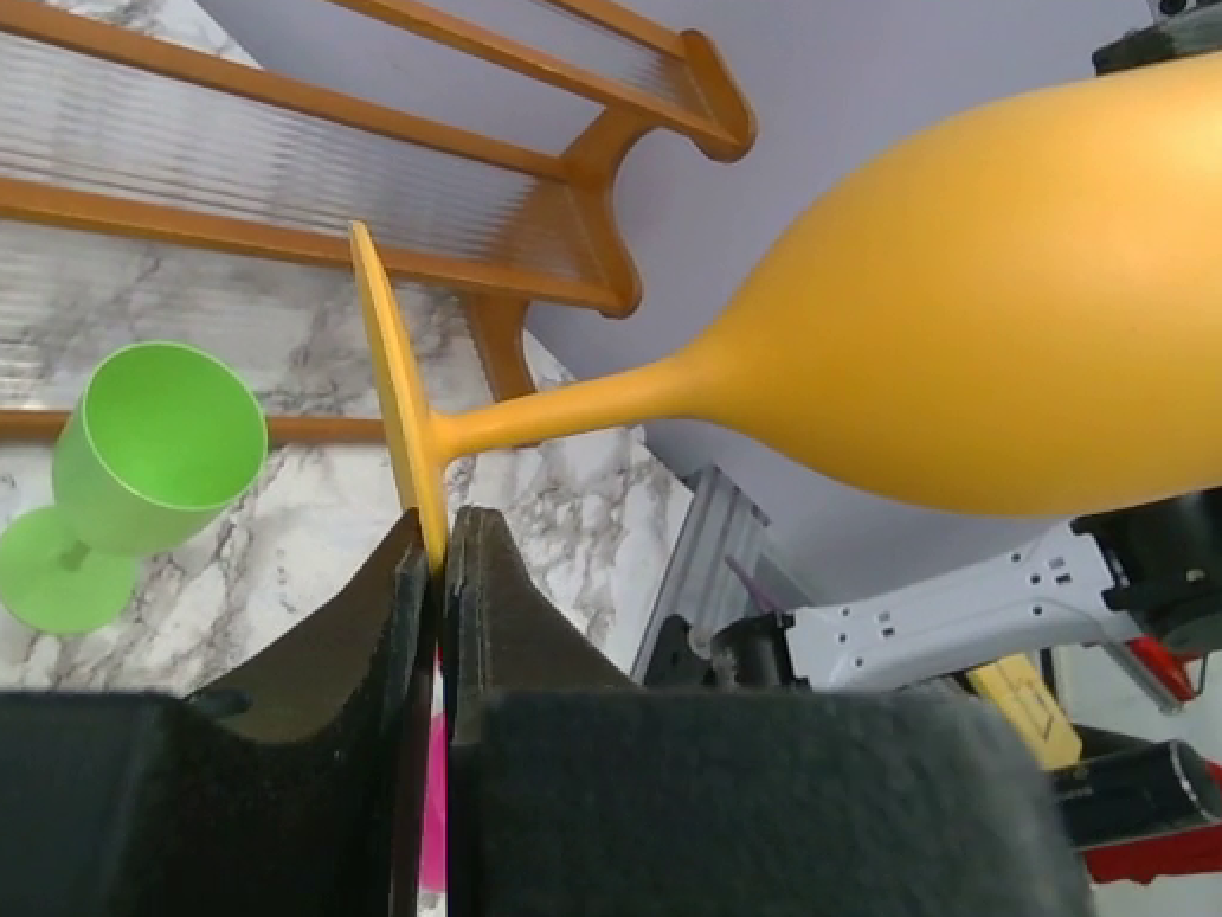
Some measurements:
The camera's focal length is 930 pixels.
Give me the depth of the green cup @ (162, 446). I'd estimate 46.4cm.
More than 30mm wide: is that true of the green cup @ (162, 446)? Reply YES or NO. YES
